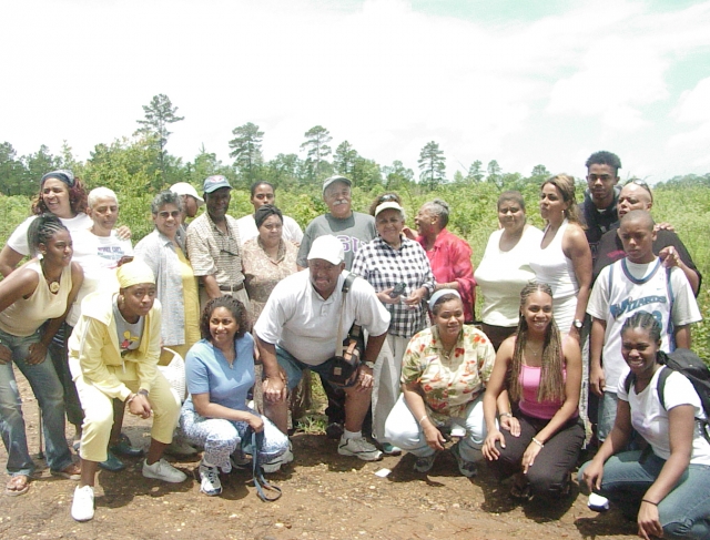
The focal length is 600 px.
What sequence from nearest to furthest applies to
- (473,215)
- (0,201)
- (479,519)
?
(479,519), (473,215), (0,201)

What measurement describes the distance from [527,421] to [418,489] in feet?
2.71

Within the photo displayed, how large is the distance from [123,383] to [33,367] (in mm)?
608

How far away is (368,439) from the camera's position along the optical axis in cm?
462

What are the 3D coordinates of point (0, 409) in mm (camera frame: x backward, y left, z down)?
(-3709, 2190, 864)

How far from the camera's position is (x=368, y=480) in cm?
402

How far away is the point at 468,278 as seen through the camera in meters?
4.53

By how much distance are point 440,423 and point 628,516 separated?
1.23 metres

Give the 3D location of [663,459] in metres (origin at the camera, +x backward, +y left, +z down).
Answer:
(-3.21, -1.65, 1.01)

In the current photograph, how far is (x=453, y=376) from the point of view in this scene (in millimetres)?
3969

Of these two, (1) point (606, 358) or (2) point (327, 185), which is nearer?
(1) point (606, 358)

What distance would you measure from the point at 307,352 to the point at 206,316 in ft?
2.52

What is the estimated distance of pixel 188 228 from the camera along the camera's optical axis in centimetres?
442

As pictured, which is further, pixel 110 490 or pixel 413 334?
pixel 413 334

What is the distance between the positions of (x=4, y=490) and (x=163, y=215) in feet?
6.51

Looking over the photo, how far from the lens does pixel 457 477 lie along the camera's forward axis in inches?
160

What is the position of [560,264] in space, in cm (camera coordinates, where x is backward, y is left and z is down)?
(-398, -137, -4)

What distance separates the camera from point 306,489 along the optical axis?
152 inches

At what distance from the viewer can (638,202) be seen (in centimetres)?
379

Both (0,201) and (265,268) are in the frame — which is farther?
(0,201)

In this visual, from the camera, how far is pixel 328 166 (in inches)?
1708

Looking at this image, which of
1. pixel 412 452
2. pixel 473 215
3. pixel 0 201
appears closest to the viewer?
pixel 412 452

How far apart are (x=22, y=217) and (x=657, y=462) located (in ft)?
63.7
